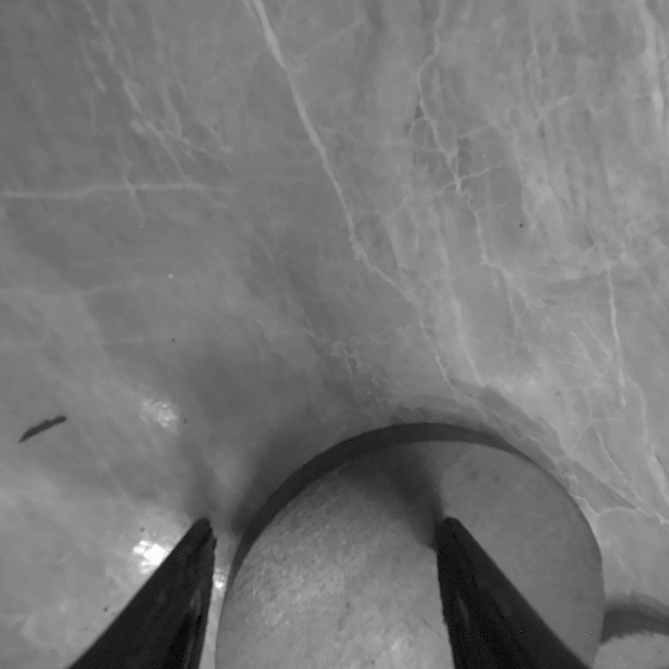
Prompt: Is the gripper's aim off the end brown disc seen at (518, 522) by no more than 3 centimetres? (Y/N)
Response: N

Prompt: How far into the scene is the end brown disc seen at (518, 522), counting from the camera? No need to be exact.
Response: 10 centimetres

